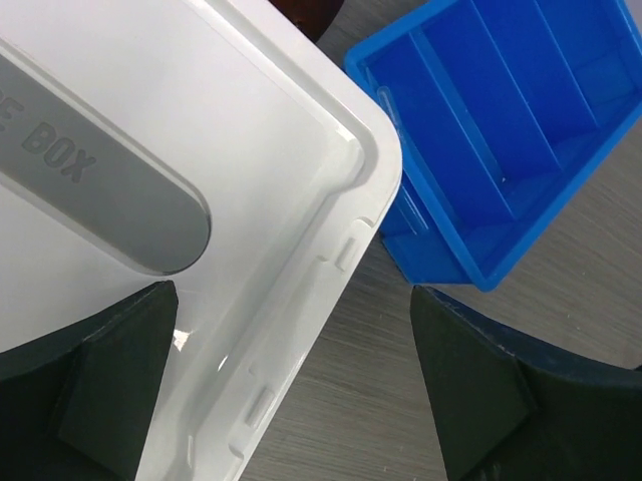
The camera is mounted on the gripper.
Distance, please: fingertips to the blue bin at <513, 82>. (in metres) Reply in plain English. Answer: That's about 0.343 m.
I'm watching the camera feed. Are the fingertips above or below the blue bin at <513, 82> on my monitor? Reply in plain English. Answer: The fingertips appear below the blue bin at <513, 82> in the picture.
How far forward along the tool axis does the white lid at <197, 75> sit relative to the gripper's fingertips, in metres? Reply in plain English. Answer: Around 0.075 m to go.
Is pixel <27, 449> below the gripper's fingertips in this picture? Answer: Yes.
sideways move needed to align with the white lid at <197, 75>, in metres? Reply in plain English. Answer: For the white lid at <197, 75>: 0.036 m left.
